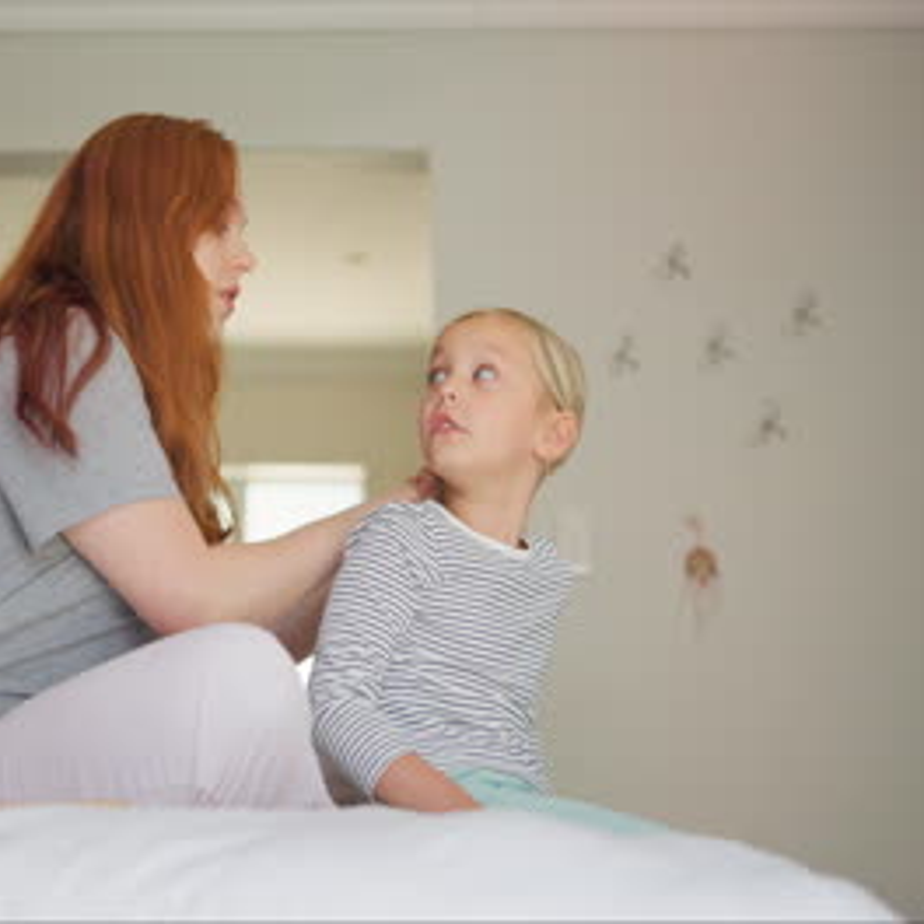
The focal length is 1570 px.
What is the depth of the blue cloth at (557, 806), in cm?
136.5
